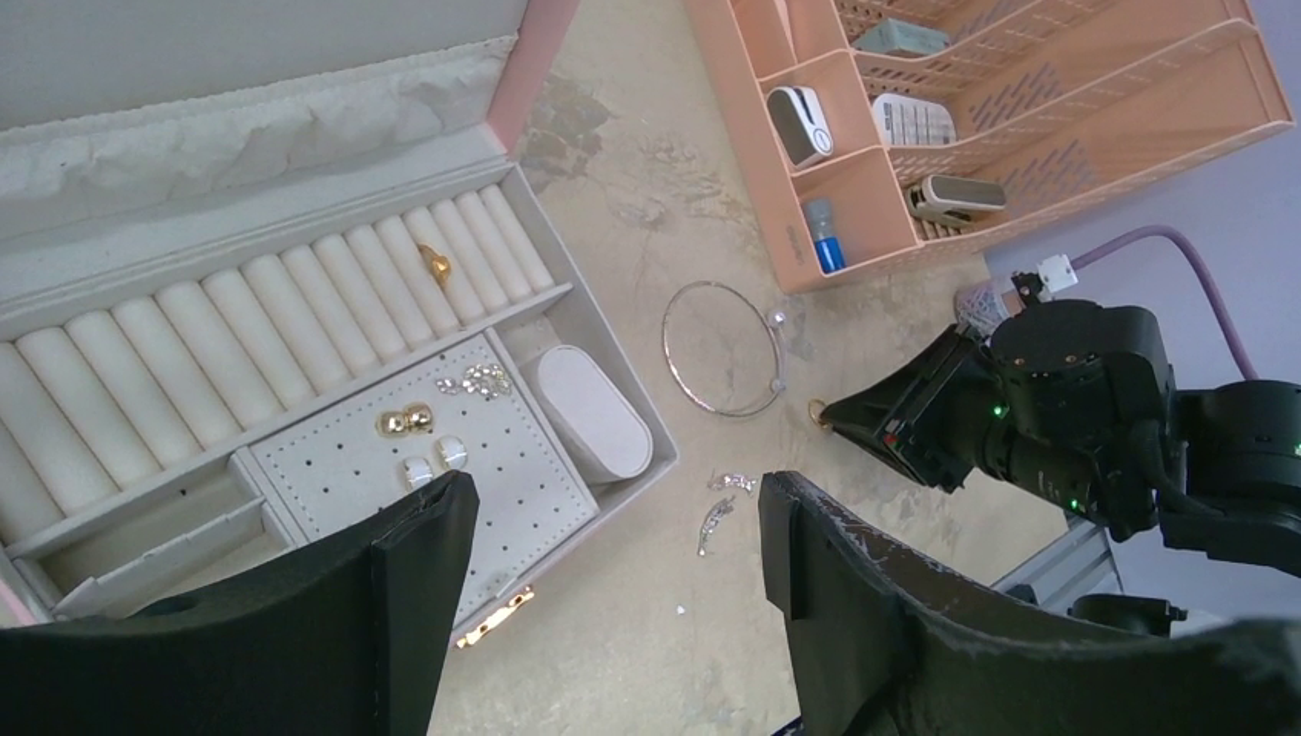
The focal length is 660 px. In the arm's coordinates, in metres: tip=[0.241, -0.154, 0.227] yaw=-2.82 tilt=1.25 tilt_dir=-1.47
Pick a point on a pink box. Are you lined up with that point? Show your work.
Pink box: at (523, 78)
Going straight down, the gripper lands at: (388, 553)
Error right in the picture ~ 0.000 m
Error up in the picture ~ 0.190 m
Picture right, in the arm's axes = (cos(yaw), sin(yaw)) = (cos(-2.82), sin(-2.82)) = (-0.949, -0.316)
Picture up, in the arm's axes = (-sin(yaw), cos(yaw)) = (0.316, -0.949)
Move = error right * picture right + error up * picture up = 0.000 * (-0.949, -0.316) + 0.190 * (0.316, -0.949) = (0.060, -0.180) m
Goal = tip + move = (0.241, -0.154) + (0.060, -0.180) = (0.301, -0.334) m
Length of the move = sqrt(0.060**2 + (-0.180)**2) = 0.190 m
Lined up (within 0.02 m)? 0.190 >= 0.02, so no
